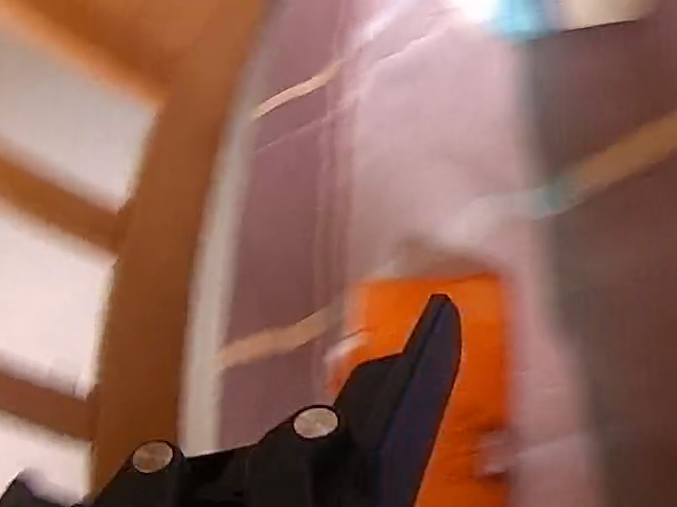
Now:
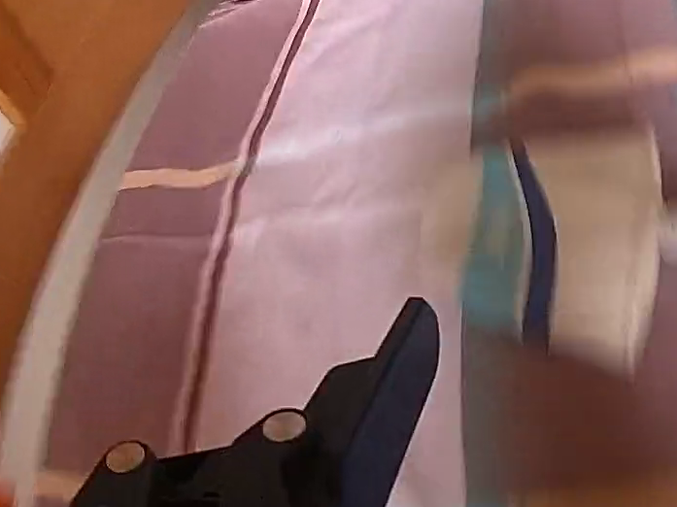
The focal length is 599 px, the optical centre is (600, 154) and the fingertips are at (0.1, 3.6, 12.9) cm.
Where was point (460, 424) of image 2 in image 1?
[522, 130]
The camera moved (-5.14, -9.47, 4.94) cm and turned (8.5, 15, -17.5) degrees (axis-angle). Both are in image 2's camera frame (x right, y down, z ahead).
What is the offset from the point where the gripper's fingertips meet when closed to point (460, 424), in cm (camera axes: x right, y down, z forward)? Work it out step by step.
Match in image 1: (522, 130)
Lens distortion: too large to triangulate
Depth ≈ 20.4 cm
Right of the camera ≈ -5.2 cm
Down from the camera ≈ 10.2 cm
Offset = (right, down, depth) - fingertips = (-5.2, 10.2, 20.4) - (0.1, 3.6, 12.9) = (-5.3, 6.6, 7.5) cm
Would the fingertips close on that exact spot? no
